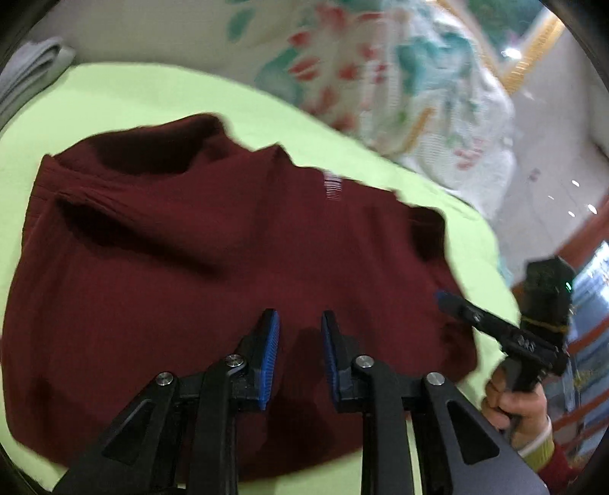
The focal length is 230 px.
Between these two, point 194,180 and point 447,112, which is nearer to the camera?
point 194,180

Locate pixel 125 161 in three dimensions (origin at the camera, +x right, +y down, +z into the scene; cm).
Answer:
(-13.7, -7.4, 13.5)

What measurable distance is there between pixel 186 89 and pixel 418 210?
332 mm

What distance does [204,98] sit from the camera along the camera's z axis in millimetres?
220

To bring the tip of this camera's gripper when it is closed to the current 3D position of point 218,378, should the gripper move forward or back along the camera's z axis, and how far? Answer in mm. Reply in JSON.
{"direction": "back", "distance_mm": 64}

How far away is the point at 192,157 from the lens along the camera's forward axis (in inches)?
6.39

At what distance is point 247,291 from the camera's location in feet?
0.468

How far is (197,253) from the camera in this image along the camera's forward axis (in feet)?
0.417

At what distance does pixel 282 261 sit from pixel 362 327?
3.13 inches

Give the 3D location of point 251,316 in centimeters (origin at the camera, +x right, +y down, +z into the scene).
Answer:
(-2.9, 3.7, 13.6)

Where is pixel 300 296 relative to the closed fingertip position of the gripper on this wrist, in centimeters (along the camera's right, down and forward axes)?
(0.1, -0.7, 2.9)

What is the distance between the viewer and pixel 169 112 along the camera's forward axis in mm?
190

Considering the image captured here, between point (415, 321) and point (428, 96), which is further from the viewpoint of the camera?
point (428, 96)

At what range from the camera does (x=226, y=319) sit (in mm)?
129

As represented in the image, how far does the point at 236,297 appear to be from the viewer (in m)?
0.138

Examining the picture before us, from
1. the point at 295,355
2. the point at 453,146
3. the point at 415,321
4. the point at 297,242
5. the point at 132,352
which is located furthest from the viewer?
the point at 453,146

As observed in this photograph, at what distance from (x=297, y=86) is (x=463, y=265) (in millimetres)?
453

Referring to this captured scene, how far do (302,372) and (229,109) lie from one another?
0.285 m

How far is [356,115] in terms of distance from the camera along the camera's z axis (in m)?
0.343

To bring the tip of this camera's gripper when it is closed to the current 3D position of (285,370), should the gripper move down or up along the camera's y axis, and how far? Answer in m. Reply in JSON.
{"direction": "down", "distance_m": 0.035}

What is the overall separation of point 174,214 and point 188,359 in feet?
0.270

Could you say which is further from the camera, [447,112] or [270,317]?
[447,112]

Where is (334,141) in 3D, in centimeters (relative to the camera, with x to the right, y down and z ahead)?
(5.5, -18.0, 33.5)

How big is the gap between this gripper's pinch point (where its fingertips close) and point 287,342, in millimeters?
22

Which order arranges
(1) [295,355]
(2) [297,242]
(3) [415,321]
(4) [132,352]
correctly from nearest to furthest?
(4) [132,352] → (1) [295,355] → (2) [297,242] → (3) [415,321]

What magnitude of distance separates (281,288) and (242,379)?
0.285 ft

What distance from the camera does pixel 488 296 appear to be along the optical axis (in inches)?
16.29
